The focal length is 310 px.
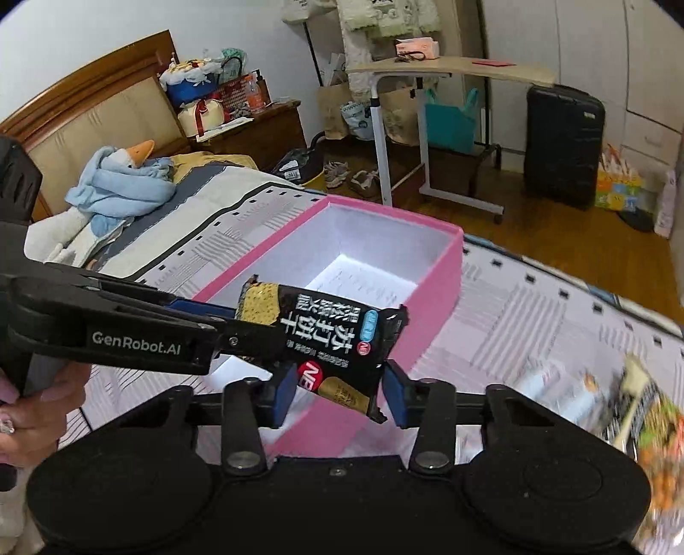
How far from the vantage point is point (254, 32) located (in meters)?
1.184

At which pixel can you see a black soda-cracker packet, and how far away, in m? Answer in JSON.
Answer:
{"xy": [328, 337], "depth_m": 0.161}

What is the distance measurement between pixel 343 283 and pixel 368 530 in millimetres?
428

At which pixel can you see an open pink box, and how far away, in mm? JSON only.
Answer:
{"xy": [431, 308], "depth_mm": 319}

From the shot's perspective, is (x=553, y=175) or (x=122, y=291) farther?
(x=553, y=175)

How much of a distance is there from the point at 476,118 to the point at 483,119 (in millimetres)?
52

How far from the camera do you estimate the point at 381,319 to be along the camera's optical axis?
147 millimetres

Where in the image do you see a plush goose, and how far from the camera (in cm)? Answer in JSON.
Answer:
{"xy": [124, 171], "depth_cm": 76.5}

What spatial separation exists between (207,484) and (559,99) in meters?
1.471

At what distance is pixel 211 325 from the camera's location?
0.423 ft

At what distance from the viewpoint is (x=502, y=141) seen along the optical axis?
4.364ft

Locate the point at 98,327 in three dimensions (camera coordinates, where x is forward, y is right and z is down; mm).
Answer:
(82, -77, 10)

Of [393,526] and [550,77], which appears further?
[550,77]

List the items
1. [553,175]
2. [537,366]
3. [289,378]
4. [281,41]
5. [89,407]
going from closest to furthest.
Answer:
[289,378] → [537,366] → [89,407] → [553,175] → [281,41]

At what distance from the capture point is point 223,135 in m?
1.035

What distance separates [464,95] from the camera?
1330mm

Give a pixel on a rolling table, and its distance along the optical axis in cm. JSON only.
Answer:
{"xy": [448, 72], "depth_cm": 63.2}

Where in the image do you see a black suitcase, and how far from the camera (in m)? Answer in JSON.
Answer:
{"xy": [564, 145], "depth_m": 0.985}

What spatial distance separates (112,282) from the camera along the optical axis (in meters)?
0.153

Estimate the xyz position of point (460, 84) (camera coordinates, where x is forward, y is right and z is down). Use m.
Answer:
(1.316, 0.652, -1.113)

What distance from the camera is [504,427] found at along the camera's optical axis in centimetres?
6.2

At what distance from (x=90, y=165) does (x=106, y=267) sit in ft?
1.218
